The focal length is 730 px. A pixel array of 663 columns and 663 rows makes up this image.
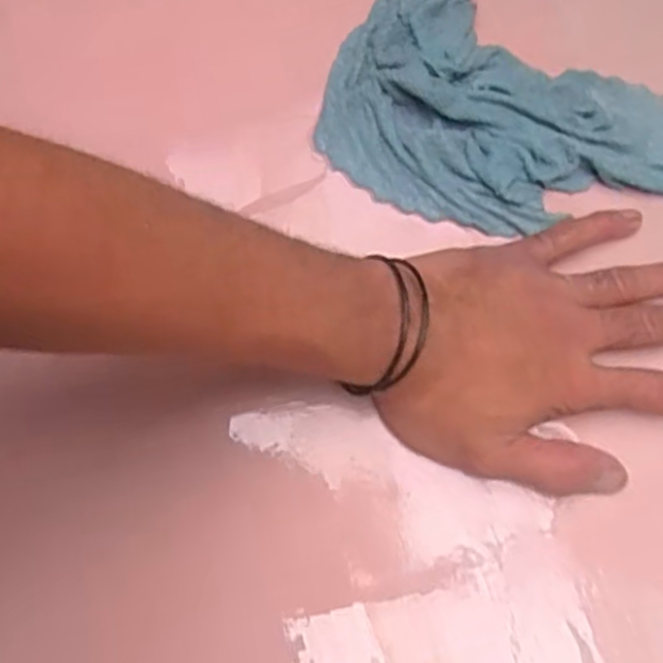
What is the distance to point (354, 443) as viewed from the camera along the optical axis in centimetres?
38.4

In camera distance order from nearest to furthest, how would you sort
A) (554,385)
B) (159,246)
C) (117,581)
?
(159,246), (554,385), (117,581)

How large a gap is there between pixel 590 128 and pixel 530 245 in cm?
8.7

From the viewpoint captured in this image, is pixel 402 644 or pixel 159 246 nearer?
pixel 159 246

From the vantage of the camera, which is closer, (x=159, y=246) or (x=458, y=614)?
(x=159, y=246)

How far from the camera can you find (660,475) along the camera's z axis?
380 mm

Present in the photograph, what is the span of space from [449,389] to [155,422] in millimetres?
158

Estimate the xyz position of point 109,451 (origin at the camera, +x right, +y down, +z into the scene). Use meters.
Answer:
(-0.120, 0.061, 0.407)

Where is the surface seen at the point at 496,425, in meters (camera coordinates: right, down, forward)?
(0.075, 0.041, 0.352)

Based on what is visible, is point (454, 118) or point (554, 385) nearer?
point (554, 385)

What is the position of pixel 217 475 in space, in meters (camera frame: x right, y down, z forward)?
(-0.059, 0.071, 0.391)

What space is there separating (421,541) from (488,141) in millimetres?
213

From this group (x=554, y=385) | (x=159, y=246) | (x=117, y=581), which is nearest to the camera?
(x=159, y=246)

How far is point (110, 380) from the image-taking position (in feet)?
1.328

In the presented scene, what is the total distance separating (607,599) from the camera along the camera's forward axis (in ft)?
1.221

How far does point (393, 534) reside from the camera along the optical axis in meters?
0.382

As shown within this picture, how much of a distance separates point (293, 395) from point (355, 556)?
0.270ft

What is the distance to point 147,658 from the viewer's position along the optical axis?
38.5 centimetres

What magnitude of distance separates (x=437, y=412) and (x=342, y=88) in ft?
0.644

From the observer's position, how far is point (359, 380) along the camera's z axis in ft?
1.104

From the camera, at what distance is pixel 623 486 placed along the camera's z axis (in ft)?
1.228

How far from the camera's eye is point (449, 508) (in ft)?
1.249

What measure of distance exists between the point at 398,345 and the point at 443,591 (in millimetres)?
125
